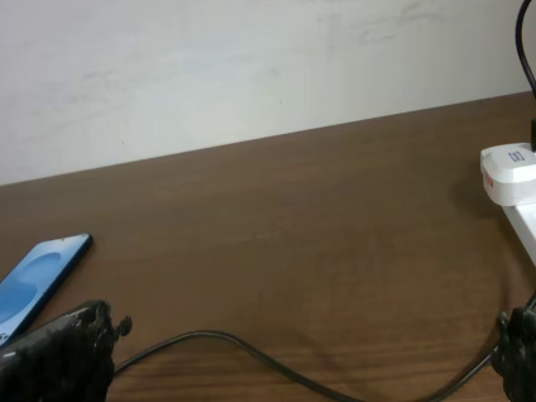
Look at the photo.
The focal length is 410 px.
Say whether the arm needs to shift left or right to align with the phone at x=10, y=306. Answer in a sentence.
Horizontally, the phone at x=10, y=306 is offset from the gripper to the left.
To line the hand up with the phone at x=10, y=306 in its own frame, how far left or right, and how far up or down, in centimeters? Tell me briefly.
You'd move 29.1 centimeters left and 20.7 centimeters down.
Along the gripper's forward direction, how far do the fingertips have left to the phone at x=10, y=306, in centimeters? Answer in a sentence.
The phone at x=10, y=306 lies ahead of the gripper tips, along the gripper axis, by 22.7 centimeters.
